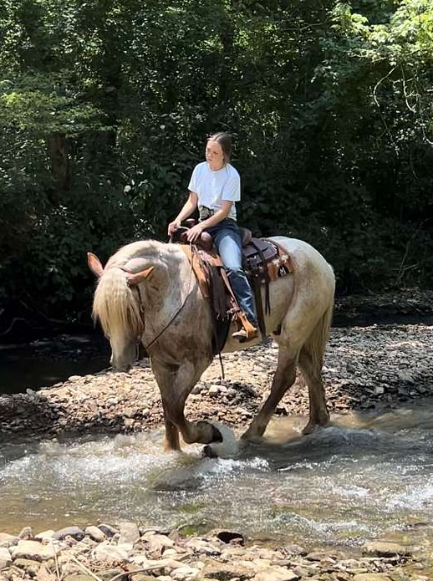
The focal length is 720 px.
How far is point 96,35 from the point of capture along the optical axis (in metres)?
16.0

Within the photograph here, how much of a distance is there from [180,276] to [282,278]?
4.09 feet

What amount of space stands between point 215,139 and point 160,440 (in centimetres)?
303

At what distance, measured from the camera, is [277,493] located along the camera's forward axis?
5.64m

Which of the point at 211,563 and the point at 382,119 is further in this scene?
the point at 382,119

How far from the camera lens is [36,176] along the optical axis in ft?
45.9

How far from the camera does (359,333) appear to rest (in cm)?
1236

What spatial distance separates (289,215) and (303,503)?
519 inches

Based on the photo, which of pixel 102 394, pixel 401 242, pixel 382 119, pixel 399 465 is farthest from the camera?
pixel 401 242

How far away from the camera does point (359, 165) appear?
66.1 ft

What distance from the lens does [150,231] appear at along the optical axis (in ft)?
51.6

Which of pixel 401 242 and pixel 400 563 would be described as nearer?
pixel 400 563

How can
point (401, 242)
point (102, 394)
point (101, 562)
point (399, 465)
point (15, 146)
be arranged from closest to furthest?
point (101, 562) < point (399, 465) < point (102, 394) < point (15, 146) < point (401, 242)

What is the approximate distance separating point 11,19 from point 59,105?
2.50 m

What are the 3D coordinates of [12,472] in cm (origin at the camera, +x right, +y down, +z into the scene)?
(-181, 161, 636)

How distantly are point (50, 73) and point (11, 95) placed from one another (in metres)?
2.19

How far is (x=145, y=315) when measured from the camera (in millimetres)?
6354

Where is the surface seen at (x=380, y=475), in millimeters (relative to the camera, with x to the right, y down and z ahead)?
(1377, 1549, 6006)

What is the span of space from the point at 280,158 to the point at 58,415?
1200cm

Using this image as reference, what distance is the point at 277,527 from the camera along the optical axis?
194 inches

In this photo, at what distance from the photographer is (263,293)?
7.11m

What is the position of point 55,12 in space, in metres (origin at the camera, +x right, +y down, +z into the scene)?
(-3.36, -5.81, 14.98)

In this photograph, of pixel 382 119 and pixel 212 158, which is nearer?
pixel 212 158
